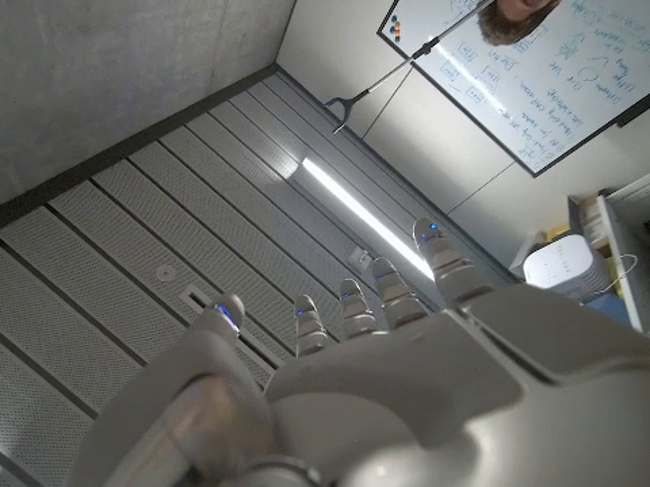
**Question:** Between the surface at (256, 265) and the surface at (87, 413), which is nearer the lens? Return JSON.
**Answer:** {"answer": "surface at (87, 413)"}

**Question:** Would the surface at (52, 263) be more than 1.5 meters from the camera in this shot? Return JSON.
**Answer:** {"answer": false}

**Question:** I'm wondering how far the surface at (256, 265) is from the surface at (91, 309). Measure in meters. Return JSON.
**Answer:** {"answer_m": 0.69}

